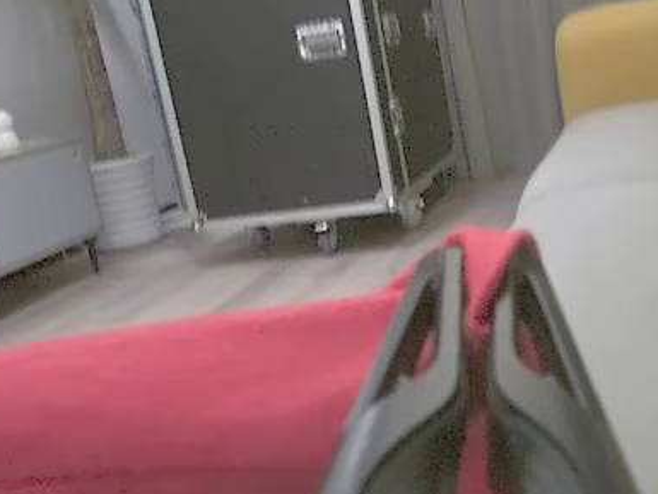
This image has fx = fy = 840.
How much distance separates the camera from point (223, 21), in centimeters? 270.3 centimeters
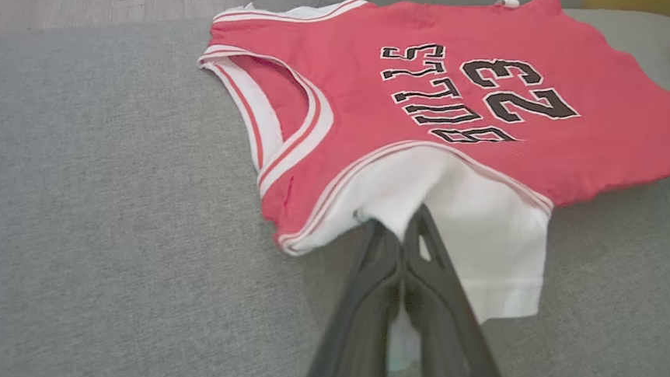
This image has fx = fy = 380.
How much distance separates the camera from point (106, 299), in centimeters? 20.2 centimeters
